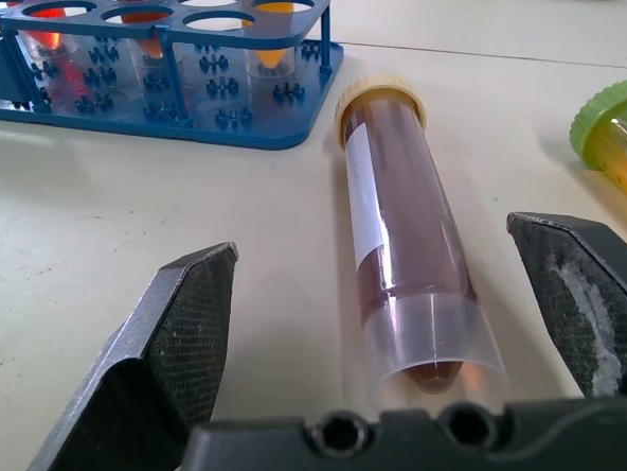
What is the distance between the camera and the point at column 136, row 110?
18.8 centimetres
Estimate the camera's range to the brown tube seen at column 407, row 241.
10.1 centimetres
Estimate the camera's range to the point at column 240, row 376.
10.0 centimetres
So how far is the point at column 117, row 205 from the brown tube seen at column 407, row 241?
10.3 centimetres
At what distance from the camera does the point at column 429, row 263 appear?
9.8 centimetres
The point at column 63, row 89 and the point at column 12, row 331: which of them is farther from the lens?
The point at column 63, row 89
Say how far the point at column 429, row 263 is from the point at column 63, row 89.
19.8 centimetres
